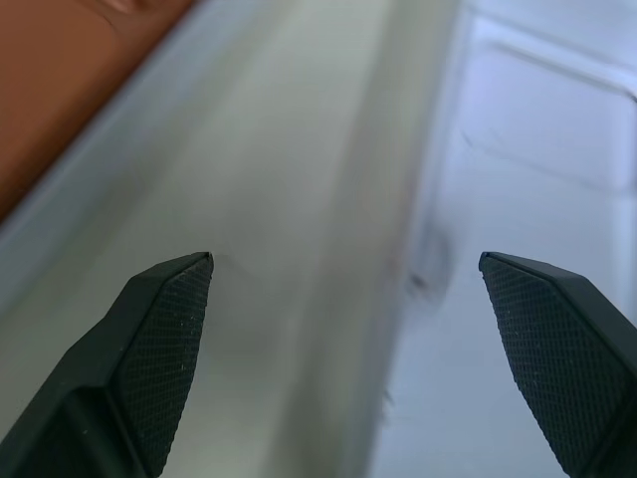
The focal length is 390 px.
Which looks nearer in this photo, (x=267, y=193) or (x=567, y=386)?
(x=567, y=386)

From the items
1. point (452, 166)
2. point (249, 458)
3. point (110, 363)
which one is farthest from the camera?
point (452, 166)

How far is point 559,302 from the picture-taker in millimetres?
71

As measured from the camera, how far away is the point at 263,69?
0.508 feet

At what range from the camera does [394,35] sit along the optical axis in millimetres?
169

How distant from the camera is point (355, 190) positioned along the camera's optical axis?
144mm

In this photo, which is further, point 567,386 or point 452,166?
point 452,166

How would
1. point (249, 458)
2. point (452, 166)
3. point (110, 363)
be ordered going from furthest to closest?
1. point (452, 166)
2. point (249, 458)
3. point (110, 363)

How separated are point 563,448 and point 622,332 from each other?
0.024 meters

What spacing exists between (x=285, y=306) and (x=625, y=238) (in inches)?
5.26

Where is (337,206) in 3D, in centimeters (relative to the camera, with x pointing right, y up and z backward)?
(0.9, 1.1, -14.2)

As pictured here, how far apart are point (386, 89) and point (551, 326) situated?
0.118 m

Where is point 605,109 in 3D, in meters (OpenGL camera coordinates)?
(0.123, 0.055, -0.164)

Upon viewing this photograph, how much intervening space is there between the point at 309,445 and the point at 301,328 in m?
0.034

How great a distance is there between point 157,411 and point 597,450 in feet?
0.237

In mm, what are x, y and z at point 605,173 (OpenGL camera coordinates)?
(116, 26, -154)

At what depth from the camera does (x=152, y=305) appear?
0.068 metres

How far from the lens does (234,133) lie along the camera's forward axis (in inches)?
5.66

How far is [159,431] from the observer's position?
68mm

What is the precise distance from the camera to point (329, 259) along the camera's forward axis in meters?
0.135

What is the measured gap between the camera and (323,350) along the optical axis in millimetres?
123

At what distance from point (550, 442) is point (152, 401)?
7.3cm

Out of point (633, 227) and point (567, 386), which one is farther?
point (633, 227)
